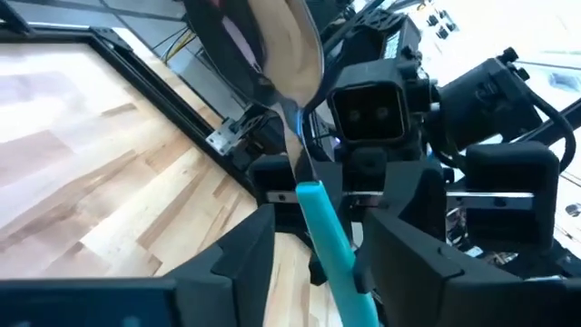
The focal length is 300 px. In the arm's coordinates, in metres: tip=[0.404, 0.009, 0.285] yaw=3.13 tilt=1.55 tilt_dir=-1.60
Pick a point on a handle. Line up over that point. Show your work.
Handle: pixel (329, 238)
Going straight down, the gripper lands at: (320, 219)
Gap right in the image ≈ 0.011 m
Gap up in the image ≈ 0.003 m
Image right, in the arm's axes = (cos(yaw), sin(yaw)) = (cos(3.13), sin(3.13)) = (-1.000, 0.012)
Image up, in the arm's axes = (-sin(yaw), cos(yaw)) = (-0.012, -1.000)
Move = gap right · image right + gap up · image up = 0.011 · (-1.000, 0.012) + 0.003 · (-0.012, -1.000) = (-0.011, -0.003) m
Target = tip + move = (0.404, 0.009) + (-0.011, -0.003) = (0.393, 0.006) m
Length of the move = √((-0.011)² + (-0.003)²) = 0.011 m
Already lined up (within 0.02 m)? 0.011 < 0.02, so yes
